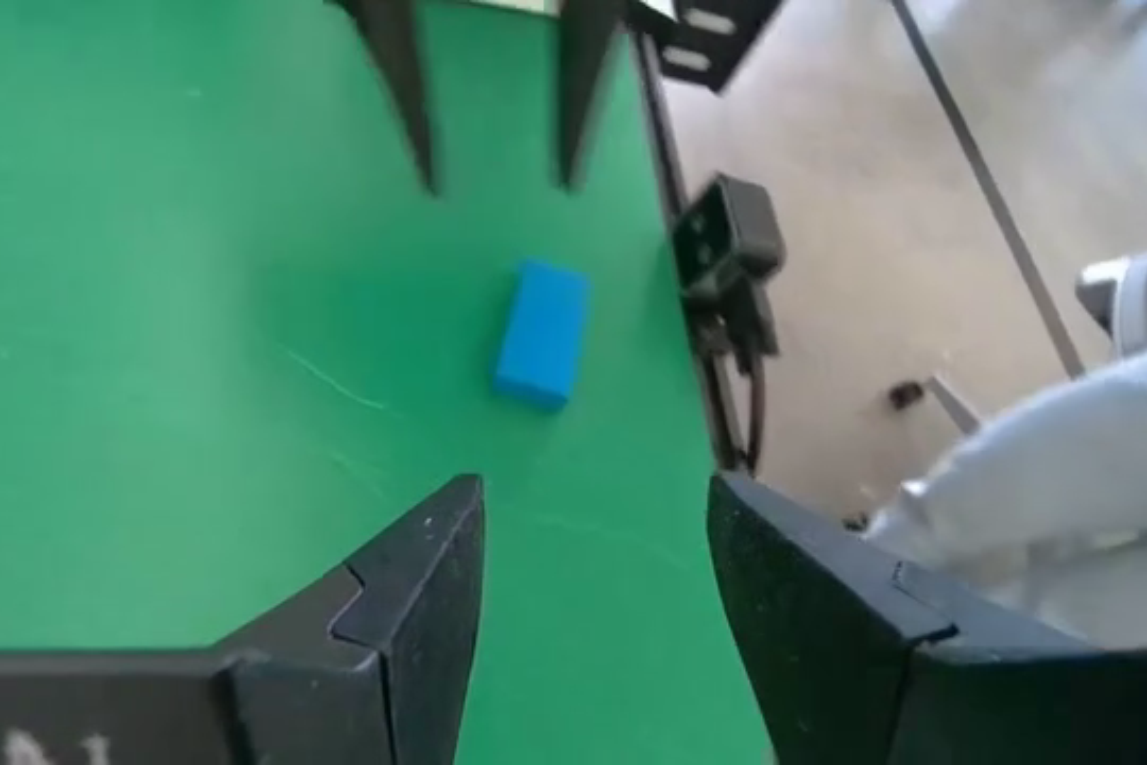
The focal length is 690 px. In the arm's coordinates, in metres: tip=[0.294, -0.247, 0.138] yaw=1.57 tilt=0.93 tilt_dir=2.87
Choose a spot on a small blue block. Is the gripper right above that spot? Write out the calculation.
Small blue block: at (542, 341)
Spot straight below the gripper: (422, 650)
Gap right in the picture: about 0.034 m
Gap up in the picture: about 0.114 m
Picture right, in the arm's axes = (cos(yaw), sin(yaw)) = (cos(1.57), sin(1.57)) = (0.001, 1.000)
Picture up, in the arm's axes = (-sin(yaw), cos(yaw)) = (-1.000, 0.001)
Move = gap right * picture right + gap up * picture up = 0.034 * (0.001, 1.000) + 0.114 * (-1.000, 0.001) = (-0.114, 0.034) m
Goal = tip + move = (0.294, -0.247) + (-0.114, 0.034) = (0.180, -0.213) m
Distance to move = sqrt((-0.114)^2 + 0.034^2) = 0.119 m
Lined up (within 0.02 m)? 0.119 >= 0.02, so no
